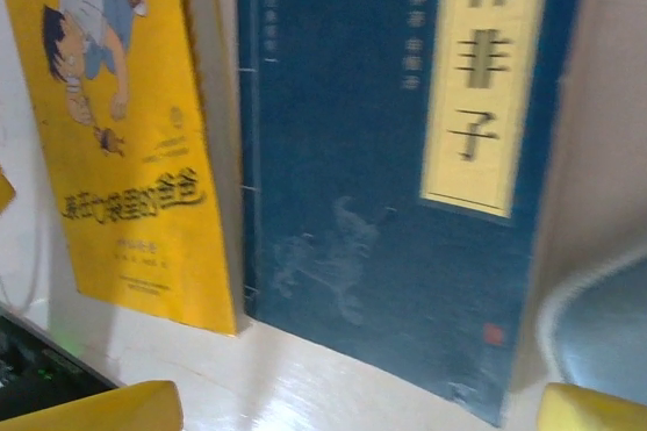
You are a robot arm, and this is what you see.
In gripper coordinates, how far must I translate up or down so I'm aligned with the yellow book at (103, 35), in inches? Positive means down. -2.5
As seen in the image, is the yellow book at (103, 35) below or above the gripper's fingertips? above
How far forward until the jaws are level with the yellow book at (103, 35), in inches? 6.3
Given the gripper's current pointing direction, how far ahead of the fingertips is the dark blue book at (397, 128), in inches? 3.4
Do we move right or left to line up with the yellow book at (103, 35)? left
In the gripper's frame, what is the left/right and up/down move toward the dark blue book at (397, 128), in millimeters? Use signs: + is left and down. (-13, -37)
